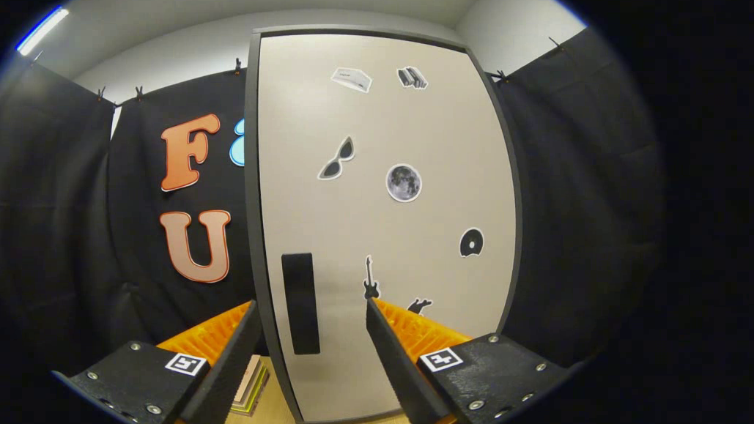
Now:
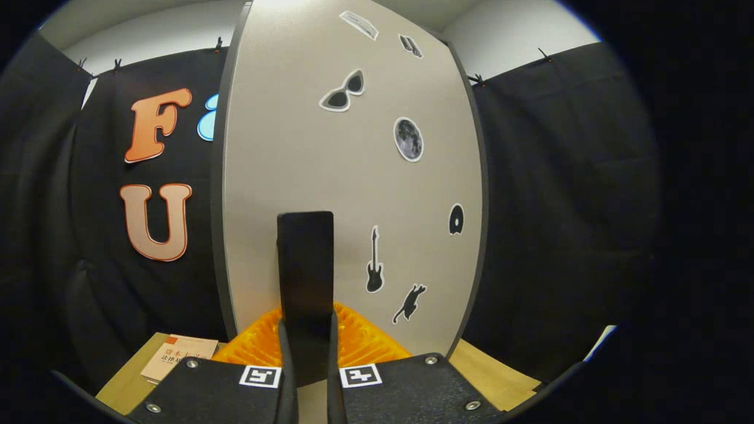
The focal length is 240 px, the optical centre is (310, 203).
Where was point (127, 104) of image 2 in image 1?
[156, 132]
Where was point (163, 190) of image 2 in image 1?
[202, 216]
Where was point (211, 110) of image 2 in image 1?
[240, 135]
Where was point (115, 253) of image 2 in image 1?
[159, 276]
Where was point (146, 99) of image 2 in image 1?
[174, 127]
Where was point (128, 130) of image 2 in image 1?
[161, 159]
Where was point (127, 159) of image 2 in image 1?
[164, 188]
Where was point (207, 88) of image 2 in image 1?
[233, 112]
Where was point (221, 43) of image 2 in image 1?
[240, 64]
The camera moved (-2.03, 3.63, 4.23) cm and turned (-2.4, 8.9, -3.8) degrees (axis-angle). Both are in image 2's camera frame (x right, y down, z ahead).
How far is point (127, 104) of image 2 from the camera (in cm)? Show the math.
In image 1: (156, 132)
Lens distortion: too large to triangulate
Estimated depth ≈ 63.7 cm
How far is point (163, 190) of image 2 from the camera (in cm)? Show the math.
In image 1: (202, 216)
Lens distortion: too large to triangulate
Estimated depth ≈ 62.5 cm
